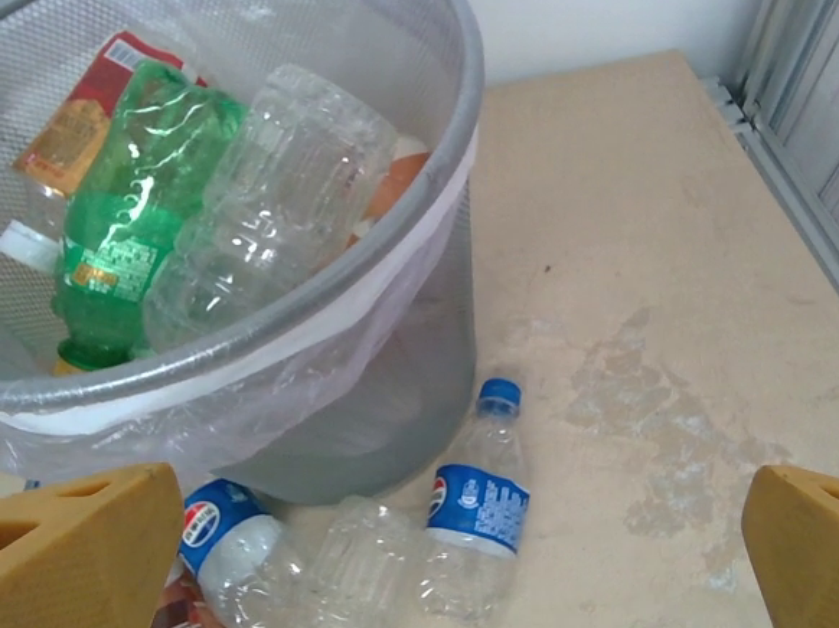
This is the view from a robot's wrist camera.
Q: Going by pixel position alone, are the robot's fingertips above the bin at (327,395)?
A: No.
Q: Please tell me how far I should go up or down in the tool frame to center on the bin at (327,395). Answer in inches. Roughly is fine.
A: It's 2 inches down in the gripper's frame.
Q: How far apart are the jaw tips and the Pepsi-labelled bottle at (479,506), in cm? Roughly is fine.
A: It measures 28 centimeters.
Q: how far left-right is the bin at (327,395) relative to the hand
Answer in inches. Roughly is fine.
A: Best guess: 2 inches left.
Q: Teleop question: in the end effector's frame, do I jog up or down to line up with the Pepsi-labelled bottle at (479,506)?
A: Move down.
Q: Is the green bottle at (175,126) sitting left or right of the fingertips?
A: I'd say left.
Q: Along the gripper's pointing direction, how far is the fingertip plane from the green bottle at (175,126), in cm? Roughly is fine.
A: About 17 centimeters, forward only.
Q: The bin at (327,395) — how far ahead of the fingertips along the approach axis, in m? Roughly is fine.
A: 0.09 meters from the fingertips.
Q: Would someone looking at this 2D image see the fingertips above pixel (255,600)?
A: Yes.
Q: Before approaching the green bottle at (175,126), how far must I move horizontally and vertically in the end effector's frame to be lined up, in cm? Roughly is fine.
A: Go 12 centimeters left and 3 centimeters up.
